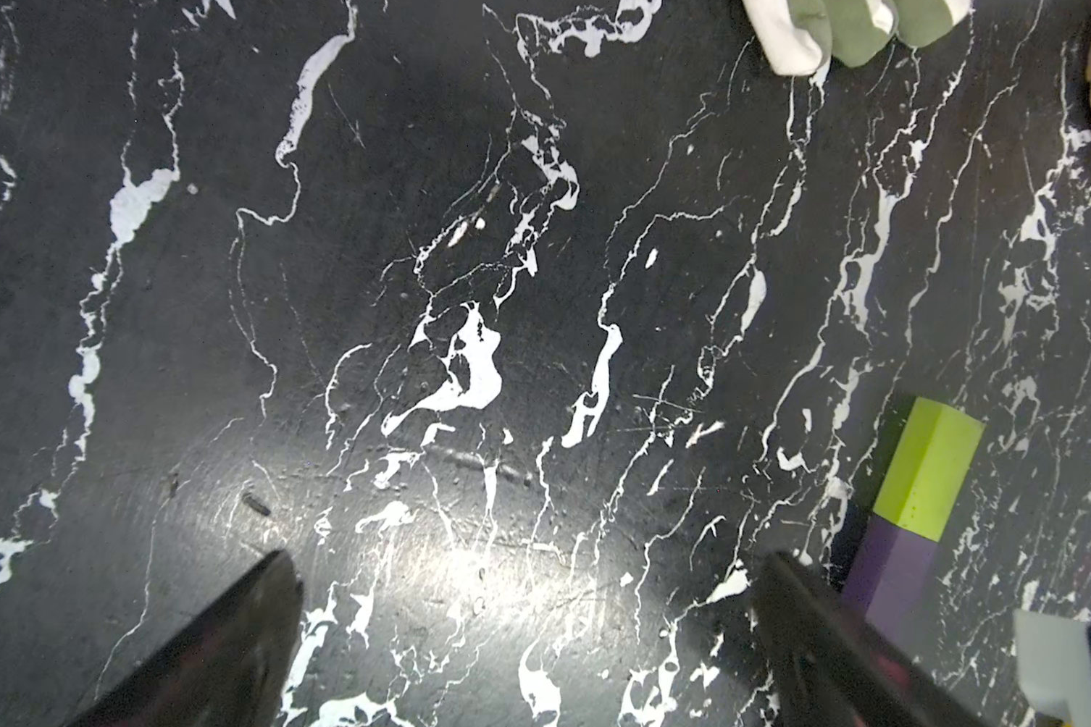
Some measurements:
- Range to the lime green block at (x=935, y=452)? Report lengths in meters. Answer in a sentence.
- The camera sees the lime green block at (x=935, y=452) at a depth of 0.236 m.
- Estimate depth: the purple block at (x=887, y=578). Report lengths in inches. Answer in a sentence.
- The distance between the lens and the purple block at (x=887, y=578) is 9.3 in.
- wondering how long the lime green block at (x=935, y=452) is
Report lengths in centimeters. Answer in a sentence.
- Tip to tip, the lime green block at (x=935, y=452) measures about 6.0 cm.
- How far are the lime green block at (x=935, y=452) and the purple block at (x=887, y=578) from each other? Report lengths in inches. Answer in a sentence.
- From the lime green block at (x=935, y=452) to the purple block at (x=887, y=578) it is 2.5 in.
